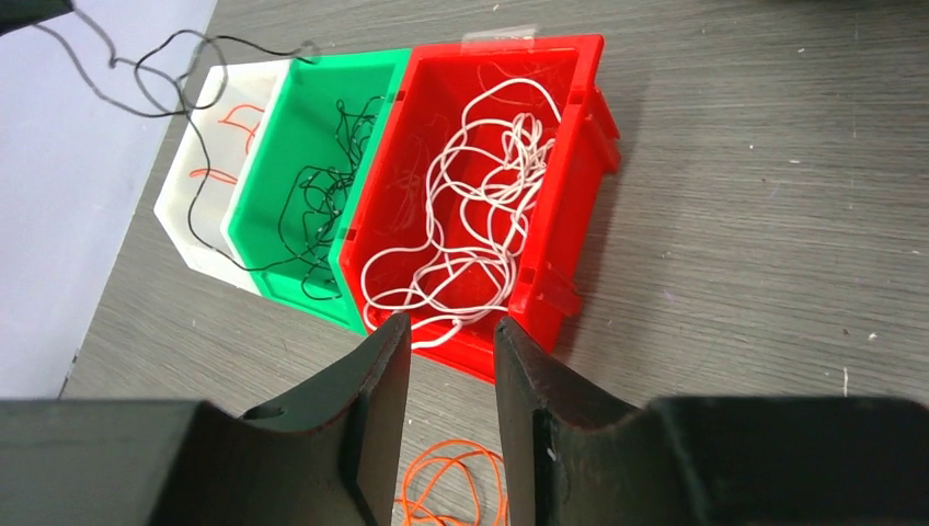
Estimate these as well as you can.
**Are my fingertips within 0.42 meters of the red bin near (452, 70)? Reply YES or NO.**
YES

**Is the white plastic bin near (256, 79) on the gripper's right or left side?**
Pretty sure it's left.

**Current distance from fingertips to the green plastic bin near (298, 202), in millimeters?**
My estimate: 266 millimeters.

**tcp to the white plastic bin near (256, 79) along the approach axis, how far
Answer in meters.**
0.293 meters ahead.

